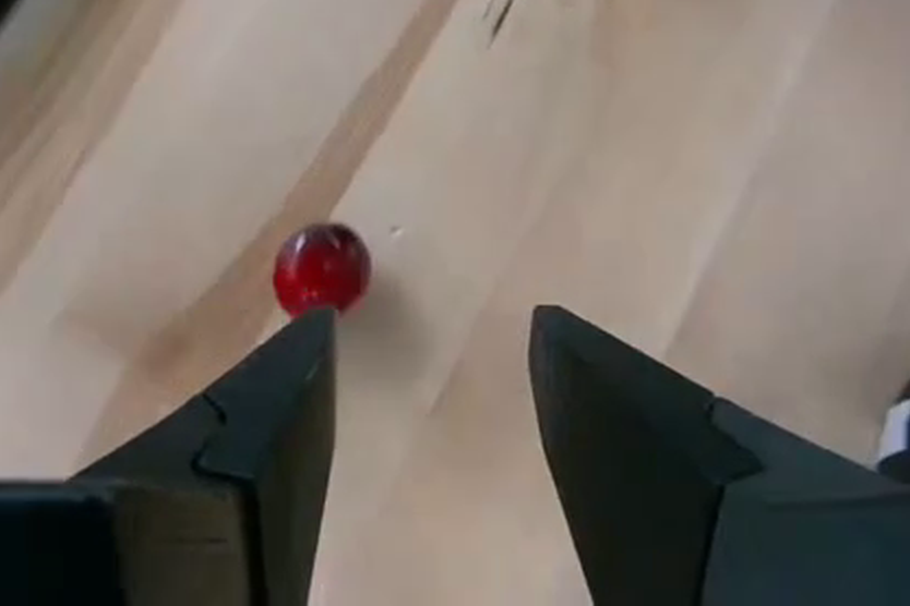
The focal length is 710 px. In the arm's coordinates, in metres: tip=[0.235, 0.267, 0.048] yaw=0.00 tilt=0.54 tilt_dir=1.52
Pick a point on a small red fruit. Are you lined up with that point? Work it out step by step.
Small red fruit: pixel (321, 271)
Where the gripper would land: (416, 347)
Offset right in the picture ≈ -0.022 m
Offset up in the picture ≈ 0.016 m
Picture right, in the arm's axes = (cos(yaw), sin(yaw)) = (cos(0.00), sin(0.00)) = (1.000, 0.000)
Picture up, in the arm's axes = (-sin(yaw), cos(yaw)) = (0.000, 1.000)
Move = offset right × picture right + offset up × picture up = -0.022 × (1.000, 0.000) + 0.016 × (0.000, 1.000) = (-0.022, 0.016) m
Target = tip + move = (0.235, 0.267) + (-0.022, 0.016) = (0.213, 0.283) m
Distance to move = √((-0.022)² + 0.016²) = 0.027 m
Lined up (within 0.02 m)? 0.027 ≥ 0.02, so no
